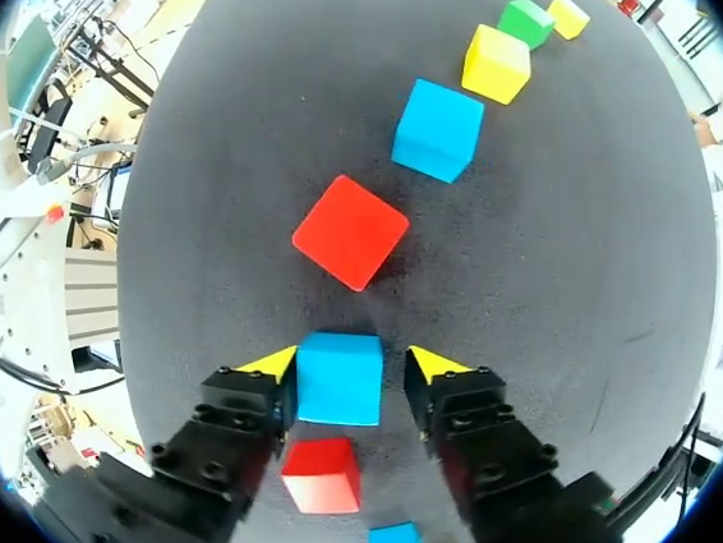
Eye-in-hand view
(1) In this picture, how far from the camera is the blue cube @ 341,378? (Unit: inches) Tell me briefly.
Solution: 3.3 in, roughly.
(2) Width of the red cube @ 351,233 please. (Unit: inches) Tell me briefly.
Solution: I'd say 1.2 in.
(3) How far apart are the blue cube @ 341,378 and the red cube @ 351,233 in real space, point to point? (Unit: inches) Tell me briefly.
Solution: ~1.9 in
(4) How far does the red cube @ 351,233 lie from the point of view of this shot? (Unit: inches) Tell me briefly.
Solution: It's about 3.5 in away.
